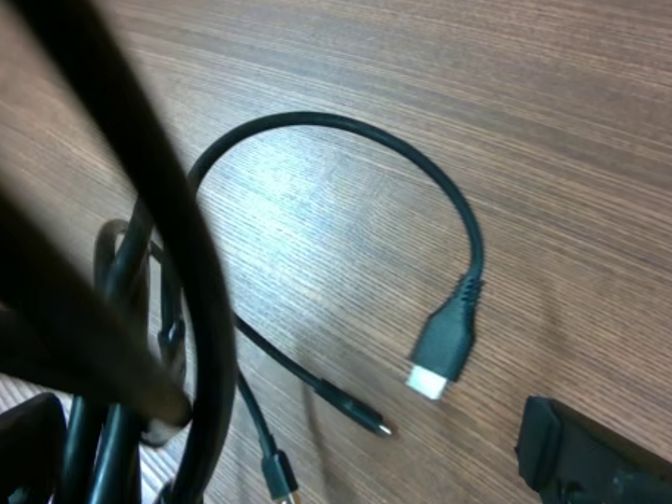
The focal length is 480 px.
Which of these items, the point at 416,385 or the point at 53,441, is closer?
the point at 53,441

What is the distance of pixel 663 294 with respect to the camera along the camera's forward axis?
24.4cm

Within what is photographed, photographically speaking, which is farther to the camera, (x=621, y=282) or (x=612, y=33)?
(x=612, y=33)

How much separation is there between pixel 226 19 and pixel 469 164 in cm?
23.7

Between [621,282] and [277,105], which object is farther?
[277,105]

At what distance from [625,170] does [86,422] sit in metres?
0.28

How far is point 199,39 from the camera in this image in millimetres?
385

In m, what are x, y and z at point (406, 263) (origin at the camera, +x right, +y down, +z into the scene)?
(0.040, 0.006, 0.284)

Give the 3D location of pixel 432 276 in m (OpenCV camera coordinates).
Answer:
(0.054, 0.014, 0.277)

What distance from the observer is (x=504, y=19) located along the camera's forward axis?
310 millimetres

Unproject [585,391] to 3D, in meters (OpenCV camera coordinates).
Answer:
(0.121, 0.068, 0.241)

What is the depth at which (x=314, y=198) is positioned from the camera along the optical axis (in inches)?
12.32

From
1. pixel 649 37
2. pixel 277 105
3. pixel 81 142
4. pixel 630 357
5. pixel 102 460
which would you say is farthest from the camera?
pixel 81 142

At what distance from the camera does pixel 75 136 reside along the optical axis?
0.40m

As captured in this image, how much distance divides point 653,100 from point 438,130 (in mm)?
114

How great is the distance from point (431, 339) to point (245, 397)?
0.12m

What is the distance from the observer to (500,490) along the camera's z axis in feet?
0.79

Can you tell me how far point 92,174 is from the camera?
37.7 centimetres

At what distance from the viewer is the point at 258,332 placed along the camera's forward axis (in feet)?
0.98

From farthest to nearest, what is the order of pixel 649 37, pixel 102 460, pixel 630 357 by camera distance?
pixel 649 37 → pixel 630 357 → pixel 102 460

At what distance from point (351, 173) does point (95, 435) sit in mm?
247

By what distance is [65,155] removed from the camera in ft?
1.29

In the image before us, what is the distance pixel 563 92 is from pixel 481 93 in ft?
0.15
